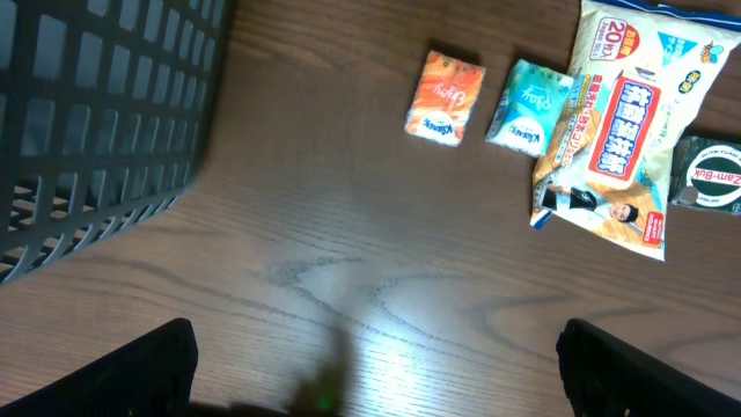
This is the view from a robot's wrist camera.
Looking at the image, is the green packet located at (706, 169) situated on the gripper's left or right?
Relative to the end effector, the green packet located at (706, 169) falls on the right.
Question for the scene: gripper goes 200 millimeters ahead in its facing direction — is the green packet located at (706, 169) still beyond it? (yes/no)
Yes.
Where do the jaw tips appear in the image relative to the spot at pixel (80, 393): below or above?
In the image, the jaw tips are above the spot at pixel (80, 393).
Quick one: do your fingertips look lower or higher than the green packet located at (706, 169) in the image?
The fingertips are lower in the image.
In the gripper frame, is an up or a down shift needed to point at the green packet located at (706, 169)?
For pointing at the green packet located at (706, 169), the required vertical shift in the gripper frame is down.
